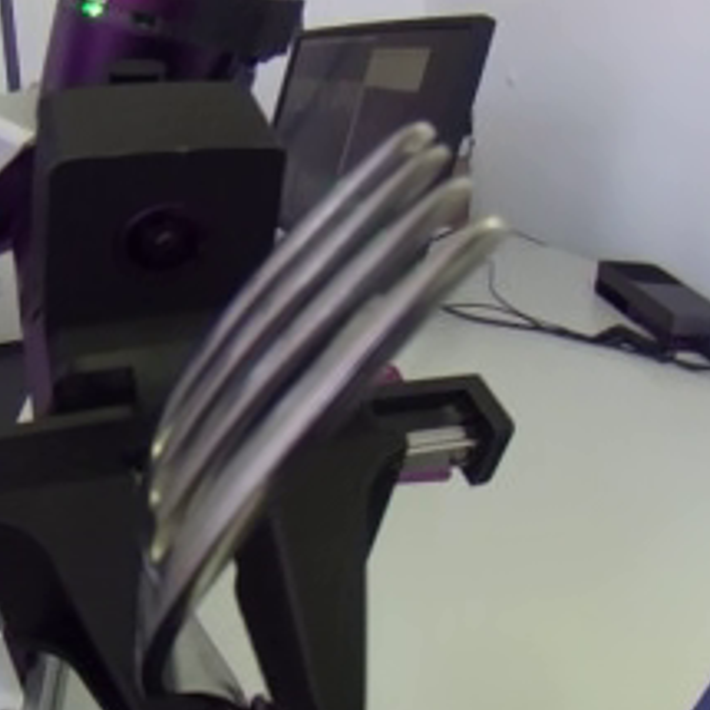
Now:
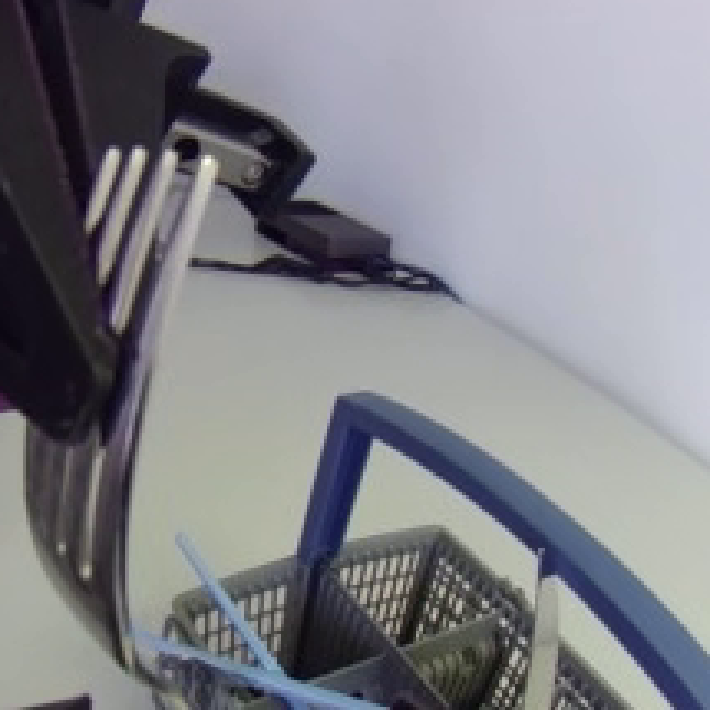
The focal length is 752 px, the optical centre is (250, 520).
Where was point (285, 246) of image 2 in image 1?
[627, 315]
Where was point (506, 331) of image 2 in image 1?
out of view
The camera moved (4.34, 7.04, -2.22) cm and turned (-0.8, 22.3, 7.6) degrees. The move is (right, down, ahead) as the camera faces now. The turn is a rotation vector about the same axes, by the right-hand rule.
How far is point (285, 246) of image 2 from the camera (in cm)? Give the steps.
Same point in image 1: (627, 315)
Lens distortion: too large to triangulate
Depth ≈ 116.2 cm
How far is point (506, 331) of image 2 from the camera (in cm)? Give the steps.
Same point in image 1: out of view, so can't triangulate
Depth ≈ 97.1 cm
